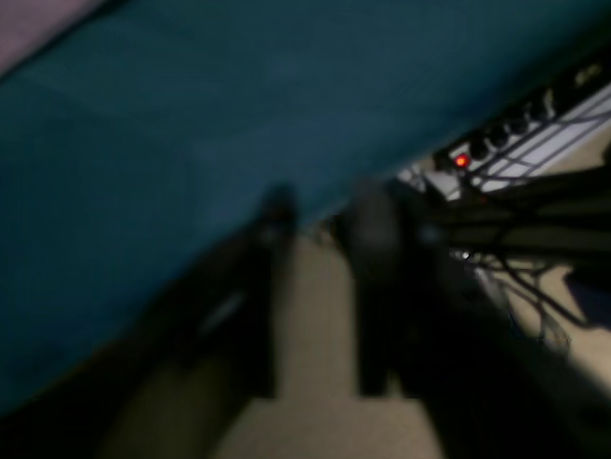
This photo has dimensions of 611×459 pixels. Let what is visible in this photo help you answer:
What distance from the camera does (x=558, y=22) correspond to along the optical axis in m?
0.194

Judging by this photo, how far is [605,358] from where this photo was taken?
3.062ft

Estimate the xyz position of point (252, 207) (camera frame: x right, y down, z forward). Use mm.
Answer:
(-20, -8, 198)

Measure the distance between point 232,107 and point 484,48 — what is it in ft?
0.326

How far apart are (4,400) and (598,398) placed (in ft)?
0.719

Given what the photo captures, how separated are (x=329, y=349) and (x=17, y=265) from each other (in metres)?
0.788

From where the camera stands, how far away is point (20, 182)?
20.3 centimetres

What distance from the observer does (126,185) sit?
0.658ft

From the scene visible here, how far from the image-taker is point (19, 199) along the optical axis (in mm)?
203

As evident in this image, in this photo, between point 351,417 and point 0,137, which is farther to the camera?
point 351,417

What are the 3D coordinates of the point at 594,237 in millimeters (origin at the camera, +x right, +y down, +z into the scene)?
(171, 5, 286)

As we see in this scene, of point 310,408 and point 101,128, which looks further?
point 310,408

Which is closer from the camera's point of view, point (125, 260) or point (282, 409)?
point (125, 260)

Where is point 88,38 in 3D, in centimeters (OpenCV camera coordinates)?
(-8.1, -7.1, 20.1)

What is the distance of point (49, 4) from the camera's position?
19.4 centimetres

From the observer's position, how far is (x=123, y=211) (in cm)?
20.0

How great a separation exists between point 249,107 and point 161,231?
58 mm

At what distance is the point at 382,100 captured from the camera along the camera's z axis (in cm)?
19.6

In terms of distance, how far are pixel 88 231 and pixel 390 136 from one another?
122 millimetres

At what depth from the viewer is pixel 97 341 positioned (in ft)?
0.668

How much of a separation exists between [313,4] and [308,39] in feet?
0.043
